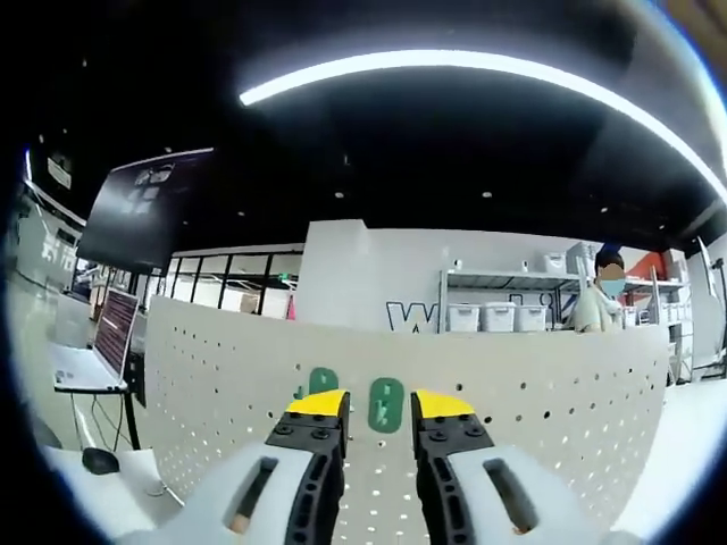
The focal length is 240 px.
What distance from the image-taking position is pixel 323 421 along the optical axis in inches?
2.72

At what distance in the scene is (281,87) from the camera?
111.9 centimetres

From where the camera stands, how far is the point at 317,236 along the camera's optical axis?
3.029 meters

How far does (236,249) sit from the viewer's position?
4.188m

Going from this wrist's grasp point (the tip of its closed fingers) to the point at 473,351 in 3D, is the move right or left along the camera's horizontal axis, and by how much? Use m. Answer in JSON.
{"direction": "right", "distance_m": 0.058}

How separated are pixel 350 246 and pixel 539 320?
7.320 feet

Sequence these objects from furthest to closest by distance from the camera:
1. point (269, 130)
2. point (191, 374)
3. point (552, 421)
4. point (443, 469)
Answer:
point (269, 130)
point (191, 374)
point (552, 421)
point (443, 469)

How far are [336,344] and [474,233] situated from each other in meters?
2.977

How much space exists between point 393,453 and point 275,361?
124 millimetres

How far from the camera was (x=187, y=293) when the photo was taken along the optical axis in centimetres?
404.8

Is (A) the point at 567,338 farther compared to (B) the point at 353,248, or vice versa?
(B) the point at 353,248

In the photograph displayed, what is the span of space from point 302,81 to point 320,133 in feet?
2.810

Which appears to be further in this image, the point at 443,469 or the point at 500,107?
the point at 500,107

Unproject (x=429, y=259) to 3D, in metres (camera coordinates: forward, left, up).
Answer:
(2.831, -0.633, 0.239)

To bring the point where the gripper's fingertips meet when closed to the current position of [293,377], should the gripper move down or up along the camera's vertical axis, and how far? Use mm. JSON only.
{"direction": "down", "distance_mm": 26}

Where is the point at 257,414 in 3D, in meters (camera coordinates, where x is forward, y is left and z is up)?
(0.177, 0.111, -0.126)

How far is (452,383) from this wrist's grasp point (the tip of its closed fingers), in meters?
0.054

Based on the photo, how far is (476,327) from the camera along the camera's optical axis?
1952 millimetres

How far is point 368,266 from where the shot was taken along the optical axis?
9.731 ft

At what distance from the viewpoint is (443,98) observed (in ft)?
4.749

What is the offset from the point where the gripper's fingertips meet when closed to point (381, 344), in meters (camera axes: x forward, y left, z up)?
(0.046, 0.008, 0.007)

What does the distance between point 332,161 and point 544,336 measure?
254.5 centimetres

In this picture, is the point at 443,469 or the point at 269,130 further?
the point at 269,130

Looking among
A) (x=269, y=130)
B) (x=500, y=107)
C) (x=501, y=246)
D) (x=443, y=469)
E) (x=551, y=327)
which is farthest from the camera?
(x=501, y=246)

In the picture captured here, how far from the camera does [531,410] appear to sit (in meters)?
0.135

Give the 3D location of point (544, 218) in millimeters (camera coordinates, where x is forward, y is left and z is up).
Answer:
(2406, -2091, 760)

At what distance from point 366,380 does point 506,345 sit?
0.351ft
